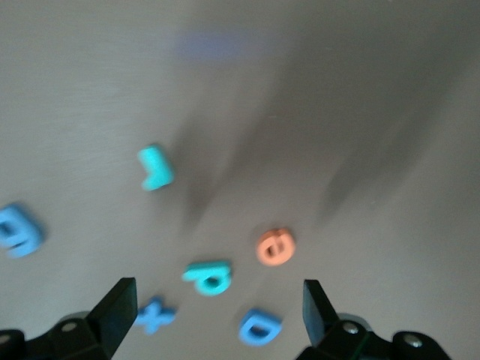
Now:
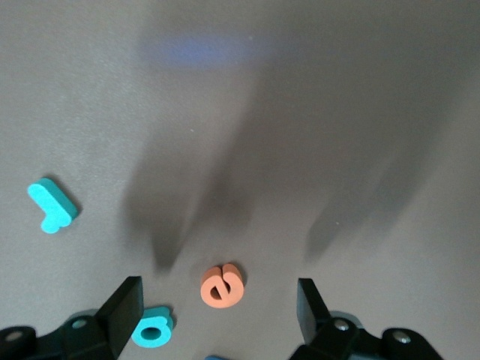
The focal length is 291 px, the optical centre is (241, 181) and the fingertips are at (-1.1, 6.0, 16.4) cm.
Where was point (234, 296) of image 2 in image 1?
[286, 255]
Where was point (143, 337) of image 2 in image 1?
[205, 285]
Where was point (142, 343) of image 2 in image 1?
[205, 290]
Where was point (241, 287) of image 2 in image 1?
[292, 247]
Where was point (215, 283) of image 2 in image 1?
[271, 243]
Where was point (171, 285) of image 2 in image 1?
[233, 242]
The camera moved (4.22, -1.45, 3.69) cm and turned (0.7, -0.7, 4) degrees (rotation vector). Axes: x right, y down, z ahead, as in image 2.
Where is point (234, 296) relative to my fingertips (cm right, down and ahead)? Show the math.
Match in image 1: (286, 255)
Lens distortion: small
Without the rotation = (286, 255) rotated by (-0.7, 0.7, -4) degrees = (295, 255)
Parallax in x = 295 - 234 = 61 px
Pixels from centre = 295 - 241 = 54 px
Depth = (focal length * move right - pixels from centre * move ahead) / parallax = (291 * 4.22 - 54 * 3.69) / 61 = (1228.02 - 199.26) / 61 = 1028.76 / 61 = 16.9 cm
Right of the camera = (x - centre x) * depth / focal length = (234 - 241) * 16.9 / 291 = -0.4 cm
Down from the camera = (y - centre y) * depth / focal length = (296 - 181) * 16.9 / 291 = 6.7 cm
From the fingertips = (right, down, depth) - fingertips = (-0.4, 6.7, 16.9) - (-1.1, 6.0, 16.4) = (0.7, 0.7, 0.5) cm
Between the fingers? yes
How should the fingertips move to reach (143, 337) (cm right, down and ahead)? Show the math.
Match in image 1: (205, 285)
Lens distortion: small
Without the rotation = (205, 285) rotated by (-0.7, 0.7, -4) degrees = (216, 291)
Parallax in x = 216 - 143 = 73 px
Pixels from centre = 216 - 241 = -25 px
Depth = (focal length * move right - pixels from centre * move ahead) / parallax = (291 * 4.22 - (-25) * 3.69) / 73 = (1228.02 - (-92.25)) / 73 = 1320.27 / 73 = 18.1 cm
Right of the camera = (x - centre x) * depth / focal length = (143 - 241) * 18.1 / 291 = -6.1 cm
Down from the camera = (y - centre y) * depth / focal length = (337 - 181) * 18.1 / 291 = 9.7 cm
From the fingertips = (right, down, depth) - fingertips = (-6.1, 9.7, 18.1) - (-1.1, 6.0, 16.4) = (-5.0, 3.7, 1.7) cm
Between the fingers? no
